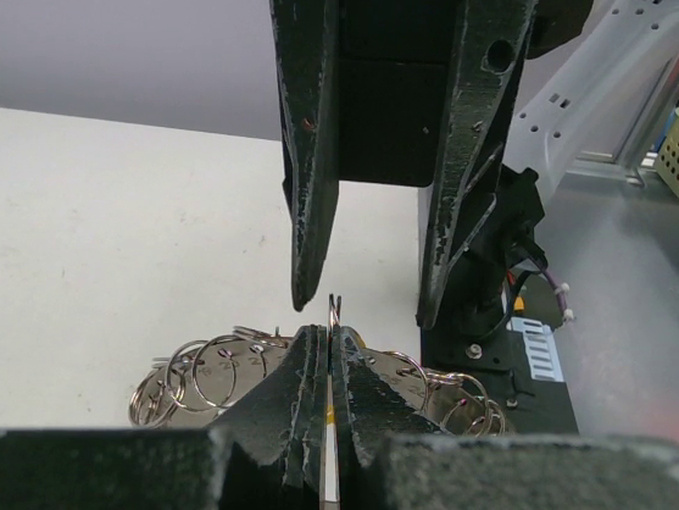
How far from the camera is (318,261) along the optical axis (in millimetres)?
168

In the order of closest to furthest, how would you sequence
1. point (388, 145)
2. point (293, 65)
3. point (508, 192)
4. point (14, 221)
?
point (293, 65)
point (388, 145)
point (508, 192)
point (14, 221)

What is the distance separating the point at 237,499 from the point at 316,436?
4.1cm

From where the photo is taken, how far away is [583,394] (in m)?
0.457

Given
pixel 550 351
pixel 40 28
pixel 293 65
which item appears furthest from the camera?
pixel 40 28

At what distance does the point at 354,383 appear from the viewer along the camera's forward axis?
98 millimetres

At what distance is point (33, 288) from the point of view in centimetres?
47.8

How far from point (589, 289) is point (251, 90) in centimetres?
49.6

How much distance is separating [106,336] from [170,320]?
2.11 inches

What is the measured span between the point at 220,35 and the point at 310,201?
2.004ft

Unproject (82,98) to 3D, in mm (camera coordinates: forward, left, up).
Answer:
(755, 367, 223)

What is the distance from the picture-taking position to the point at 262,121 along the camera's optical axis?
75.7 centimetres

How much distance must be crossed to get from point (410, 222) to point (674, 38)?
0.294 meters

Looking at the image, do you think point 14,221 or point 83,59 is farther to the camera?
point 83,59

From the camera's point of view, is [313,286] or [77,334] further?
[77,334]

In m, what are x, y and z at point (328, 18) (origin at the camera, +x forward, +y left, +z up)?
(0.159, 0.003, 0.070)

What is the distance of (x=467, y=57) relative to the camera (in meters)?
0.152

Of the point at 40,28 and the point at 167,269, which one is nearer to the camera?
the point at 167,269

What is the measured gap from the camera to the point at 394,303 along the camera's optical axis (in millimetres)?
509

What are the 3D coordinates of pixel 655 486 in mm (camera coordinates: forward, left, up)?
(31, -19, -14)

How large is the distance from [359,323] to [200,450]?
459 millimetres

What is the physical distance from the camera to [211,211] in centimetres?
58.7

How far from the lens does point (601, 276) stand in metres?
0.576
